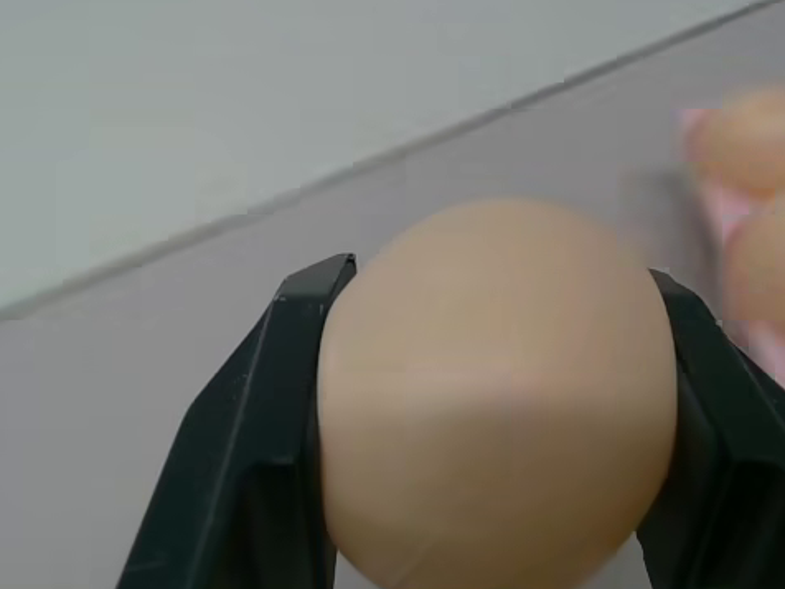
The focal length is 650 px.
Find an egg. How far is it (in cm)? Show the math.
Pixel: (498, 368)
Opposite edges: (319, 407), (675, 407)
Size in pixels = 675 - 319 = 356 px
Real size ≈ 3.6 cm
Depth = focal length · real size / size in pixels = 650 · 3.6 / 356 = 6.6 cm
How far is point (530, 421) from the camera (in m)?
0.061
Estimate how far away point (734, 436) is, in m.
0.062
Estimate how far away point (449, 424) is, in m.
0.062
